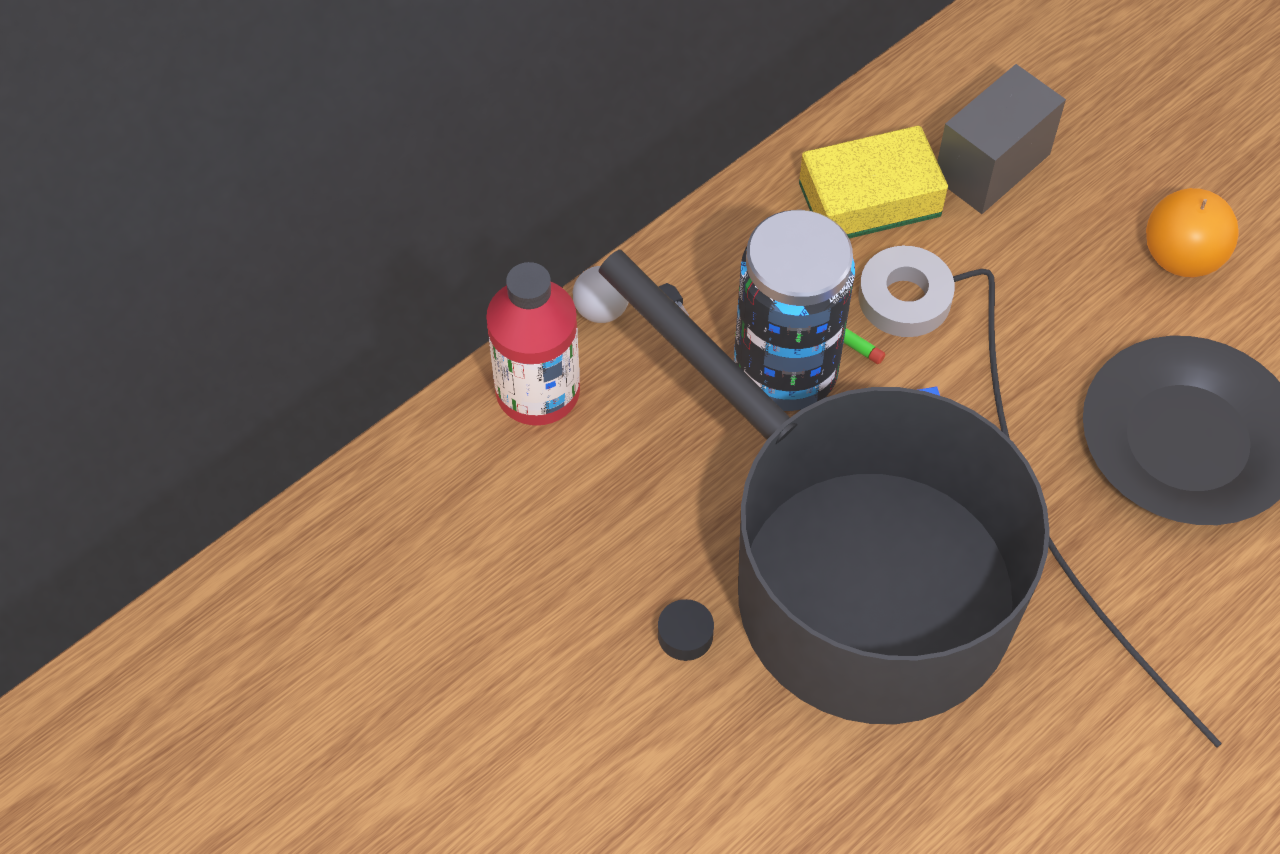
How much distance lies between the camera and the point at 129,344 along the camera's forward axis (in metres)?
1.676

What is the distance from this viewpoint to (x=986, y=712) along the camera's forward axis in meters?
1.343

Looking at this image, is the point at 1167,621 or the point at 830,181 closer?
the point at 1167,621

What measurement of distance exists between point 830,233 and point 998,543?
25.0 cm

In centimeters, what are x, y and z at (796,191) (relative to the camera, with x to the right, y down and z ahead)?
(12.3, -18.5, 156.2)

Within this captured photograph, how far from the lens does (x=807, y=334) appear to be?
53.78 inches

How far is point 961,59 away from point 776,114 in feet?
2.022

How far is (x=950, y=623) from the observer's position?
1371mm

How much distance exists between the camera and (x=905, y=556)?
1.397 metres

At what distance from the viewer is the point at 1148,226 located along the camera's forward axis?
150.3cm

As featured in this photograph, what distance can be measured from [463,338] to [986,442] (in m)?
0.854

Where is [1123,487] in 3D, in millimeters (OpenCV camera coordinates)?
(344, 43, 1410)

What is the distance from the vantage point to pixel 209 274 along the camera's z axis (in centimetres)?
168.8

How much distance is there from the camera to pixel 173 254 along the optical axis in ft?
5.362

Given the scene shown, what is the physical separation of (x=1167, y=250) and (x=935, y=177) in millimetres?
182

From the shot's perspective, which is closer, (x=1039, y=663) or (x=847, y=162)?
(x=1039, y=663)

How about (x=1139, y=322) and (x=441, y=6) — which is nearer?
(x=1139, y=322)
